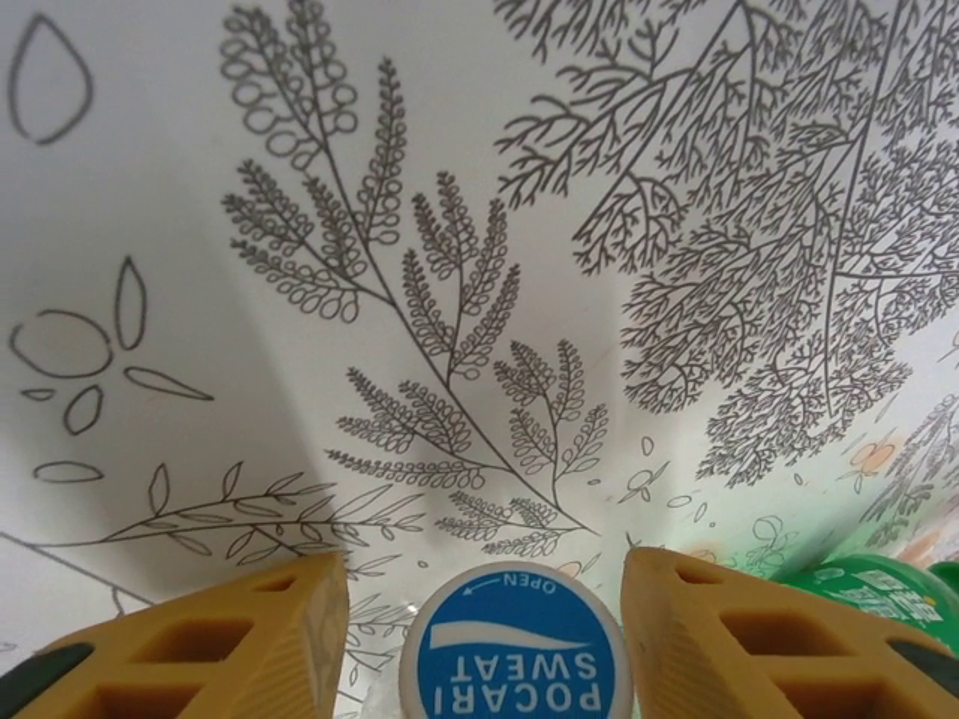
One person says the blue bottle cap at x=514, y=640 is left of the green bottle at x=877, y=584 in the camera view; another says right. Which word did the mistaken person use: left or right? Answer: right
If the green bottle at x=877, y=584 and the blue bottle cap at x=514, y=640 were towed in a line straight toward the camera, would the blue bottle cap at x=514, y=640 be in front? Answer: yes
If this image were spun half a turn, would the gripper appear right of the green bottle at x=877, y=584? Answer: yes
